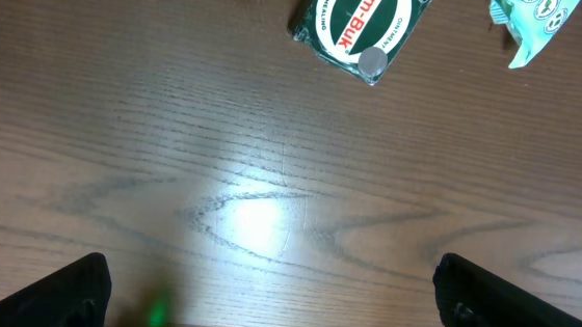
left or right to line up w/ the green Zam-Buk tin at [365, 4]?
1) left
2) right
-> 2)
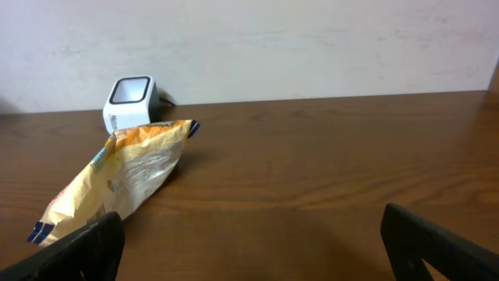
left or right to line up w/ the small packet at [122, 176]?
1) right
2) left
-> 2)
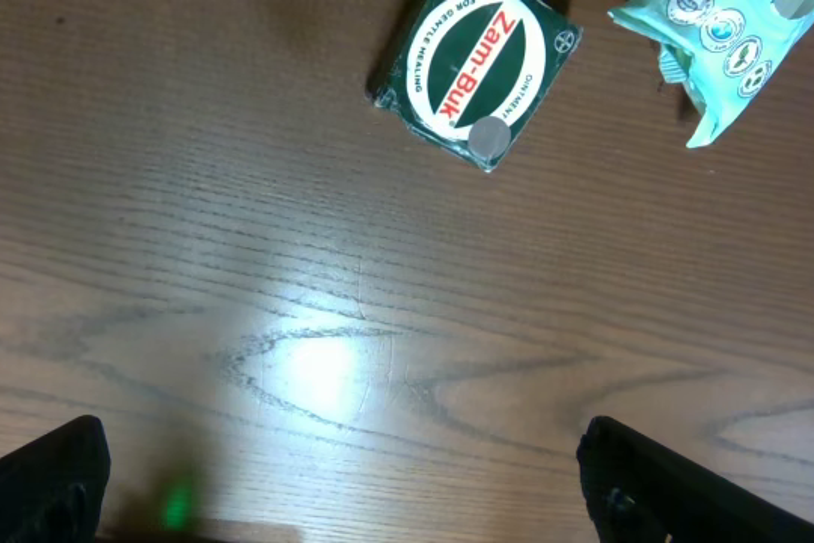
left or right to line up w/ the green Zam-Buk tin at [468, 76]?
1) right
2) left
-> 1)
